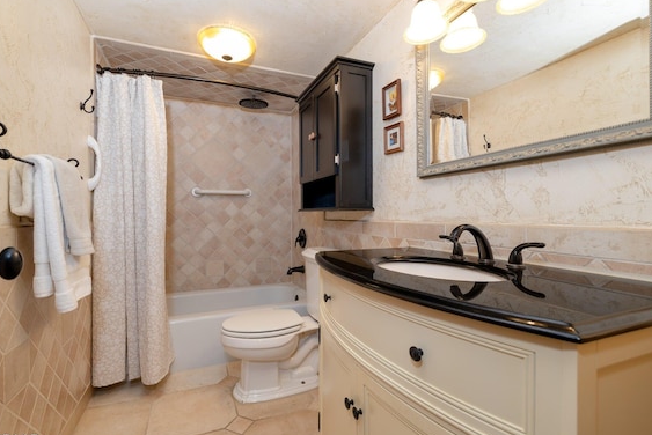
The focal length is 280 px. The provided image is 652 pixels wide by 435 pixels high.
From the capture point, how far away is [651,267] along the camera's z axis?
690 millimetres

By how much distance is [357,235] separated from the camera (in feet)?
5.88

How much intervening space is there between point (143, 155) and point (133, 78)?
511 mm

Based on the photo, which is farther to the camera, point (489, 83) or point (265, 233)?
point (265, 233)

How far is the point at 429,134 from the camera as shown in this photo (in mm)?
1288

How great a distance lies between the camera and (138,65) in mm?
1944

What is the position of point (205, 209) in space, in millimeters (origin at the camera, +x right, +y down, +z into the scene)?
(-1110, -70, 2565)

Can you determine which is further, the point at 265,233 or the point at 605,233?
the point at 265,233

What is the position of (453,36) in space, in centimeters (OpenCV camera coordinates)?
(51, -73, 117)

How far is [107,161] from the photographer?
171 centimetres

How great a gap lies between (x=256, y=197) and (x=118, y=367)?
1.64 metres

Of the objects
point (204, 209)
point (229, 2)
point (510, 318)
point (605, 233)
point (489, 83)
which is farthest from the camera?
point (204, 209)

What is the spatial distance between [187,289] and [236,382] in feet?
3.34

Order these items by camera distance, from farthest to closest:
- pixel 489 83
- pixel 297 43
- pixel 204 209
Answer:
pixel 204 209 > pixel 297 43 > pixel 489 83

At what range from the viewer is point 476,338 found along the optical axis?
503 mm

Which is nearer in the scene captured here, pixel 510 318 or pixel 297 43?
pixel 510 318

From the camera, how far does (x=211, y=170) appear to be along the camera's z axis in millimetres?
2580

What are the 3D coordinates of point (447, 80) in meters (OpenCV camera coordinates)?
(0.50, -0.57, 1.20)

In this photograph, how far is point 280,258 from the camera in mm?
2837

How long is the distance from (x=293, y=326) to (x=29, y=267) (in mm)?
1206

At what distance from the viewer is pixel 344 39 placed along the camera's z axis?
174 cm

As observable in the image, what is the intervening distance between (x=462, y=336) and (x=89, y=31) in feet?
7.54

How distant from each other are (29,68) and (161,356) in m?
1.58
